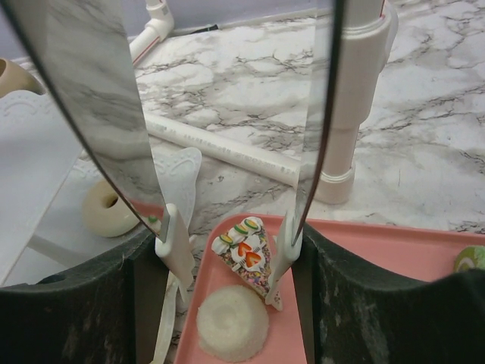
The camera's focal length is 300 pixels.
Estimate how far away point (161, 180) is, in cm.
33.5
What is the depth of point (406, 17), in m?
0.396
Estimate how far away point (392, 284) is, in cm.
6.5
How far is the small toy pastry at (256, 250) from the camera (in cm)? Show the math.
Actual span ≈ 3.9 cm
Edge pixels: (235, 272), (270, 238)
Apparent span = √((270 − 235)² + (272 − 238)²) = 49 px
Distance = focal length × actual span ÷ apparent span = 300 × 3.9 ÷ 49 = 23.9 cm
